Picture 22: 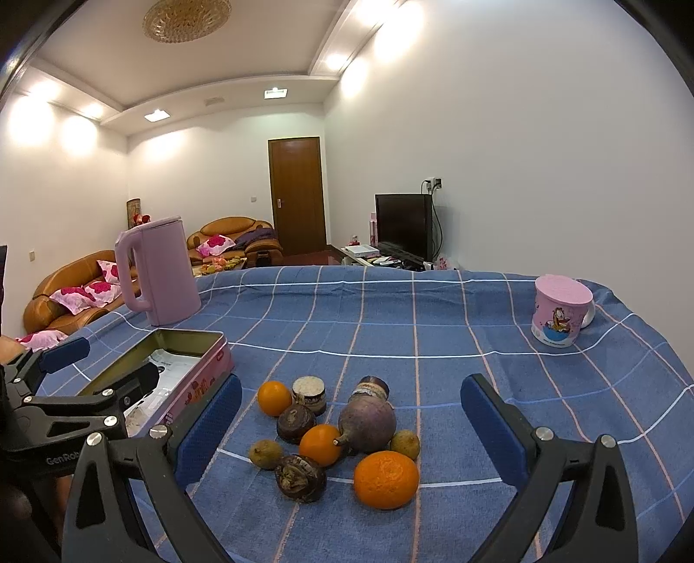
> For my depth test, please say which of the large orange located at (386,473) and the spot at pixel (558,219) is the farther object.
The spot at pixel (558,219).
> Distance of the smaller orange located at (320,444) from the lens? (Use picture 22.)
About 18.4 centimetres.
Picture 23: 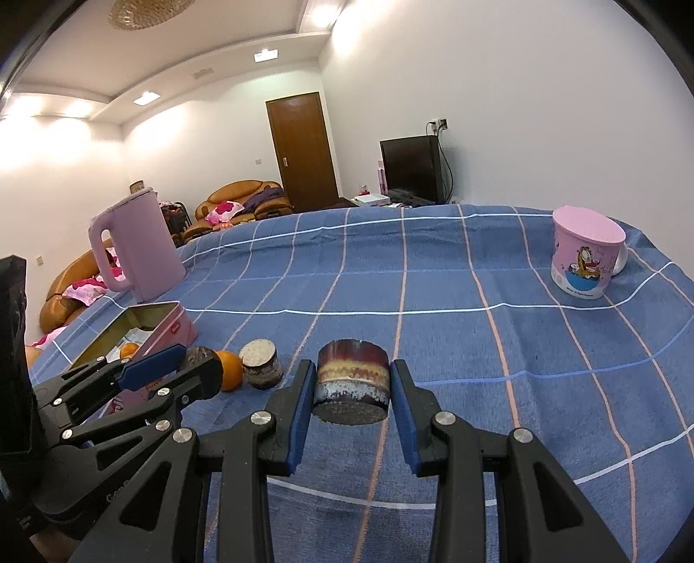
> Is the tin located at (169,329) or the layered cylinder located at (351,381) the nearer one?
The layered cylinder.
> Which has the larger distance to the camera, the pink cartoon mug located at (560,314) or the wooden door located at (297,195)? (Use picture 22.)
The wooden door.
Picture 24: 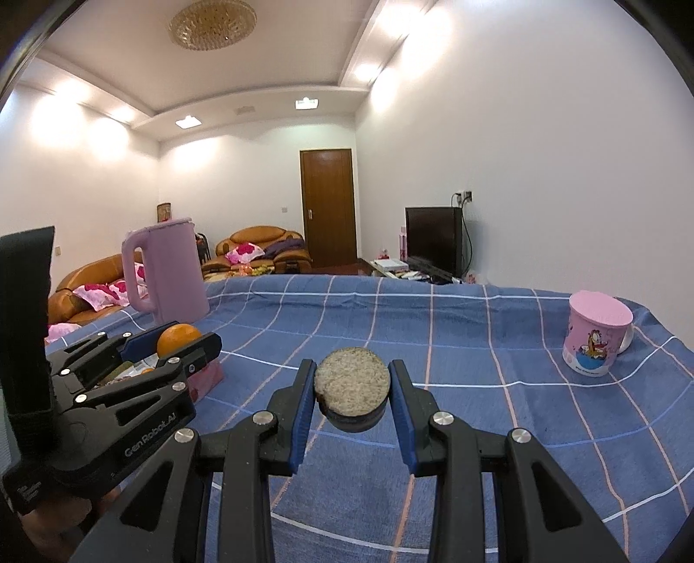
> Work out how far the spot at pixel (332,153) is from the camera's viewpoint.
About 405.3 centimetres.
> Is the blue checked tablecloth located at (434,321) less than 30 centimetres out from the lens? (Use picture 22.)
No.
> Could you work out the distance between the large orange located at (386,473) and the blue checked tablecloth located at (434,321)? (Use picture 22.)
About 30.1 centimetres.
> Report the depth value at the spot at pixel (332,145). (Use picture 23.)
About 389.8 centimetres.
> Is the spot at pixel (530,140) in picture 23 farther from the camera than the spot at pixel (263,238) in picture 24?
No.
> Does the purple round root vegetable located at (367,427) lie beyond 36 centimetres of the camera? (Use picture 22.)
No.
